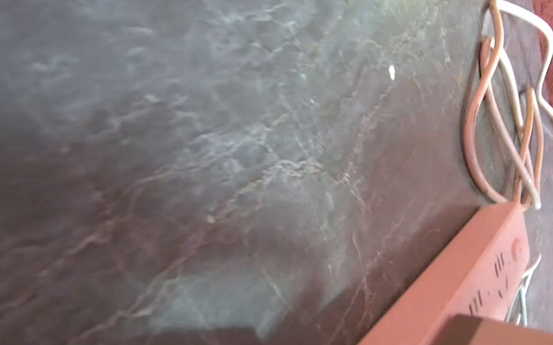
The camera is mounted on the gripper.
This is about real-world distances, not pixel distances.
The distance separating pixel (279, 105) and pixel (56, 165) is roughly 6.5cm.
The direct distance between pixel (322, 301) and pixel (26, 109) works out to 9.7cm.
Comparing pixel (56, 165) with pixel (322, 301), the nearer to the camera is pixel (56, 165).
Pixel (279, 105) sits 11.4cm from the camera.
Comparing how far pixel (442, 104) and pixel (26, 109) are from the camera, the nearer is pixel (26, 109).
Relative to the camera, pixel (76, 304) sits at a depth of 7.5cm.
